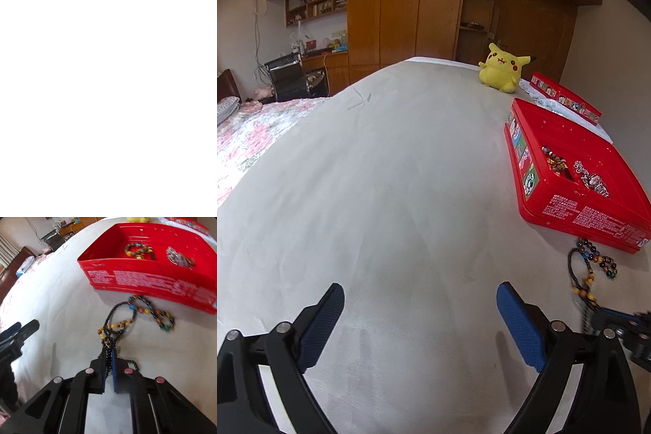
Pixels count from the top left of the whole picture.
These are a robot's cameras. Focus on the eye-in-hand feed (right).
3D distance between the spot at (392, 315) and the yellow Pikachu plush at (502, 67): 658mm.
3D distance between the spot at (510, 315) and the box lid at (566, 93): 744mm.
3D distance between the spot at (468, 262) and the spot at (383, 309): 80mm.
